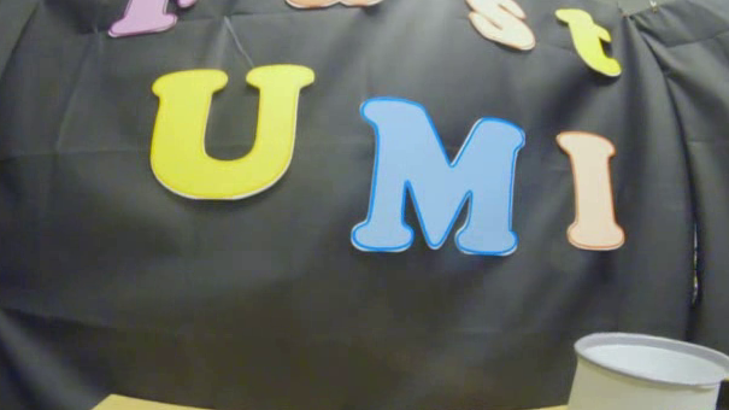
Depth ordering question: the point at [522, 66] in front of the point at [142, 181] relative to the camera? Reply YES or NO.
NO
